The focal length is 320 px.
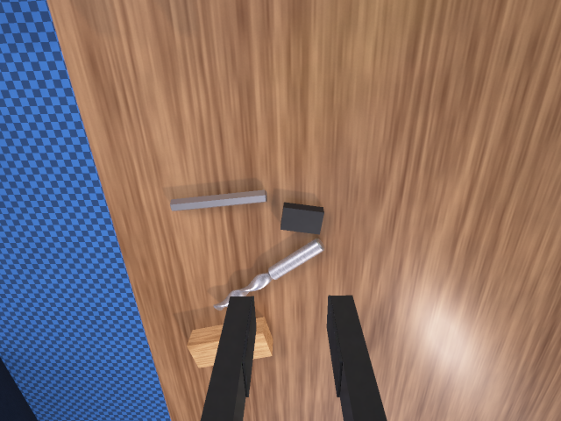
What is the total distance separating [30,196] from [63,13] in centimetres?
127.7

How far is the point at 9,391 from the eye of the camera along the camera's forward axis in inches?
63.42

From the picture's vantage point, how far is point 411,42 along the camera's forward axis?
0.190 metres

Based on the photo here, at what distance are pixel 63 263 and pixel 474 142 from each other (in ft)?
5.007

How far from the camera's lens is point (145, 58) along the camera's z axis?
19.7 centimetres

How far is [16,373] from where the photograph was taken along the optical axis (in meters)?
1.619

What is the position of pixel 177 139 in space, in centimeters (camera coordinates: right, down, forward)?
(-7.2, -5.0, 21.9)

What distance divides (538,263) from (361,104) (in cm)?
19.8

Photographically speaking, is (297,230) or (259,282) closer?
(297,230)

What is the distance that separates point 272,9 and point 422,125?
120mm

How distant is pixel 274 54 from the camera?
0.638 ft

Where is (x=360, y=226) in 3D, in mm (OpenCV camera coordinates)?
(62, 13, 245)

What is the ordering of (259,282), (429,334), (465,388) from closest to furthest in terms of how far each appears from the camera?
(259,282) < (429,334) < (465,388)

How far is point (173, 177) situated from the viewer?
0.232 meters

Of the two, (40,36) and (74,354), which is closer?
(40,36)

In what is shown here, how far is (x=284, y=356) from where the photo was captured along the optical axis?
1.018 ft

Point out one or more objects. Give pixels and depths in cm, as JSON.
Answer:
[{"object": "block", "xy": [301, 218], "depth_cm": 23.3}]

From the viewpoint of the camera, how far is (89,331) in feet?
4.832
